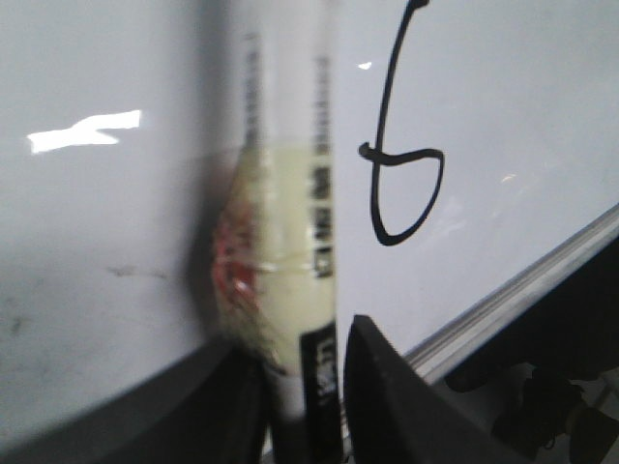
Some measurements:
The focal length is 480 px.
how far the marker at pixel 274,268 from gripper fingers The fingertips are 3.7 centimeters from the marker at pixel 274,268.
